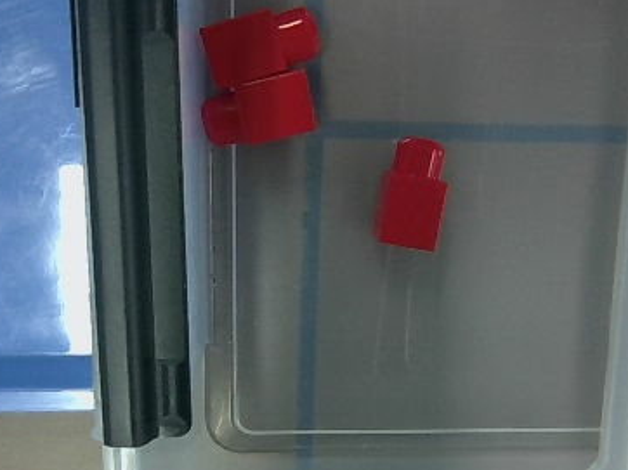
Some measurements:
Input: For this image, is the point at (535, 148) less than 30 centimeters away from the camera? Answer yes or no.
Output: No.
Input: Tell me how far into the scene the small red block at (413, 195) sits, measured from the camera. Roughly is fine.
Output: Maybe 43 centimeters.
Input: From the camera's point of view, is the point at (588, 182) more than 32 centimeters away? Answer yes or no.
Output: Yes.
